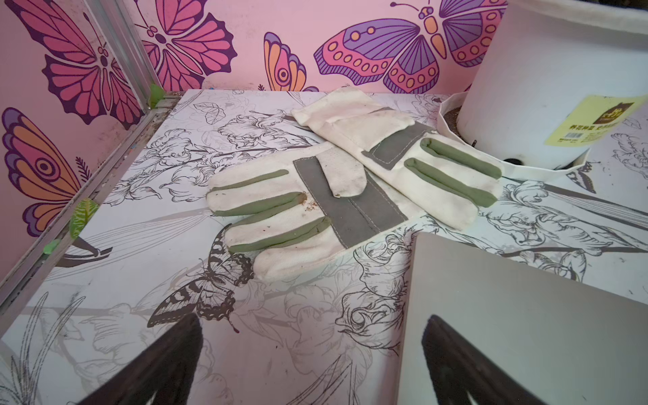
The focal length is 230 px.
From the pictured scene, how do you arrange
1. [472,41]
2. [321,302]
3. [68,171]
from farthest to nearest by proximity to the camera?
[472,41]
[68,171]
[321,302]

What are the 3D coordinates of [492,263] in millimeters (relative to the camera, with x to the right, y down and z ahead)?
(150, 51, 189)

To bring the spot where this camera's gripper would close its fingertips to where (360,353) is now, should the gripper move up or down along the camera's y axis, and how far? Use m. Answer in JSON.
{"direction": "down", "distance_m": 0.045}

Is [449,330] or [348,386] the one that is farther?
[348,386]

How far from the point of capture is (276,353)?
149mm

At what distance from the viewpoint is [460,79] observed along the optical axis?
15.80 inches

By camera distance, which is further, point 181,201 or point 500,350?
point 181,201

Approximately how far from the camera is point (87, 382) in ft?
0.457

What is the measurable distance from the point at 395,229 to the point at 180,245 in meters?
0.189

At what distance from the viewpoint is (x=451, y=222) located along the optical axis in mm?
206

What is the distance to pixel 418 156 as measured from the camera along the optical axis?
0.237 metres

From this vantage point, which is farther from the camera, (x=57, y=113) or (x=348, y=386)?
(x=57, y=113)

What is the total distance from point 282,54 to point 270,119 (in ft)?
0.414

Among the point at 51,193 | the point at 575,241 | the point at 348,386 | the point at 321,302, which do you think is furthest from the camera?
the point at 51,193

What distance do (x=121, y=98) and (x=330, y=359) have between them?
0.443 m

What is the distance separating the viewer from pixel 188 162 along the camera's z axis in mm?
261

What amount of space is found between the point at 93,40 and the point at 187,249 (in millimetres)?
340

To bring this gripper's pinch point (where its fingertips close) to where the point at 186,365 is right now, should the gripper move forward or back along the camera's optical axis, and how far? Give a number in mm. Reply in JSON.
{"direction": "back", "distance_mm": 17}

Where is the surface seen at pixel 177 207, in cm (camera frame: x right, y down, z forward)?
(-13.1, 0.8, 21.9)

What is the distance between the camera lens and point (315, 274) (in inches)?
7.10

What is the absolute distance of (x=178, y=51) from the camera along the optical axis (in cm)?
36.4

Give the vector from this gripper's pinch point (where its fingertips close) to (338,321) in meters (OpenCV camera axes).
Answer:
(0.017, 0.031, 0.066)

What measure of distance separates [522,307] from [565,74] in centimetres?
18.1

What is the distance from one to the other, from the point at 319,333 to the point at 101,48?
45.6cm

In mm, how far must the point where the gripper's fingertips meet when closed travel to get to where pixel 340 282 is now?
86

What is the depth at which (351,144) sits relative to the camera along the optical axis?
0.829 feet

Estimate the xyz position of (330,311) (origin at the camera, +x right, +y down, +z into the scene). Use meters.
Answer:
(0.012, 0.077, 0.165)
